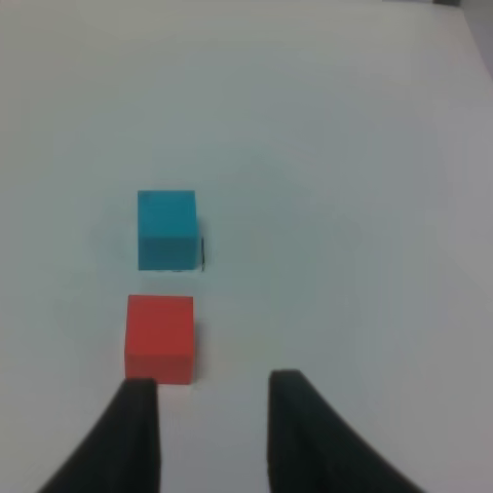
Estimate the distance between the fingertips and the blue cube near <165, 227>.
About 301 mm from the blue cube near <165, 227>.
